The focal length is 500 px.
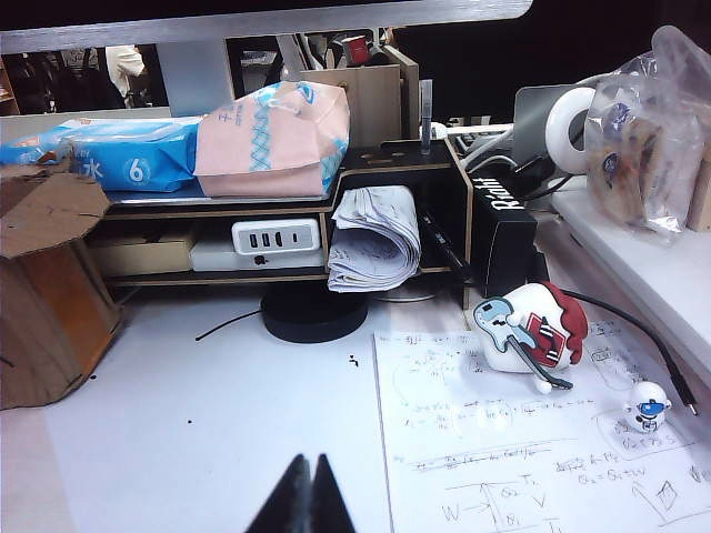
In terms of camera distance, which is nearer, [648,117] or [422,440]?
[422,440]

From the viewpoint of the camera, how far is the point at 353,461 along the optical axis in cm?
31.9

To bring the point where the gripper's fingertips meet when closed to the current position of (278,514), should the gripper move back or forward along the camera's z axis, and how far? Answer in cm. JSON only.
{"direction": "back", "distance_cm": 1.9}

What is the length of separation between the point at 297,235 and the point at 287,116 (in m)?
0.10

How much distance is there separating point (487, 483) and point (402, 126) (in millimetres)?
463

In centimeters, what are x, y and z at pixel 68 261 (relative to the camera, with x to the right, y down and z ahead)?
(-22.8, -0.3, 39.5)

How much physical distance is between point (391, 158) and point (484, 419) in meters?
0.32

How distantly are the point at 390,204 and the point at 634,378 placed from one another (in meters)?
0.24

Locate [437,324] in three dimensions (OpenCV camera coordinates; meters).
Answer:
(0.069, 0.055, 0.460)

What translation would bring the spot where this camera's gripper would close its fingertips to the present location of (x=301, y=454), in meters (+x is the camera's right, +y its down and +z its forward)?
(-0.030, 0.085, 0.230)

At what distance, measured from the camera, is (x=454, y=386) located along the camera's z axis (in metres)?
0.38

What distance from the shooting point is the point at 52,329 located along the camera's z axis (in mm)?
371

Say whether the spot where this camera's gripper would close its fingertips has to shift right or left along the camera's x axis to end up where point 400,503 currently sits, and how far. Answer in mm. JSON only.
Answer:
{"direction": "right", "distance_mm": 31}

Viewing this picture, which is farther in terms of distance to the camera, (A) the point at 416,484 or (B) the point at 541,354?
(B) the point at 541,354

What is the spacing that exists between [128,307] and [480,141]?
1.942 feet

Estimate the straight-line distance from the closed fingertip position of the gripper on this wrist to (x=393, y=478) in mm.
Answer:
231

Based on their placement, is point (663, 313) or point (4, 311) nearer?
point (4, 311)

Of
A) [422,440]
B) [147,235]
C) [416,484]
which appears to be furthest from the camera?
[147,235]

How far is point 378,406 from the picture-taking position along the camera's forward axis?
36.4 cm

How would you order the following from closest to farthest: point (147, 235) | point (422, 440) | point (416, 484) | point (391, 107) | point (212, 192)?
1. point (416, 484)
2. point (422, 440)
3. point (212, 192)
4. point (147, 235)
5. point (391, 107)

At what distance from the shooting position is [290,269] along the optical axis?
47.9cm

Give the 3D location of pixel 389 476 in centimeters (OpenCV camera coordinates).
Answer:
(1.7, 12.8, 30.7)

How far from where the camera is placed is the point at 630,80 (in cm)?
47.5

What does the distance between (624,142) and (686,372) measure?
0.21 metres

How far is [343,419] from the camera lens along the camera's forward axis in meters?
0.35

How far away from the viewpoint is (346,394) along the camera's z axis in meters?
0.38

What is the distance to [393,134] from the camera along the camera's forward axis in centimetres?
64.6
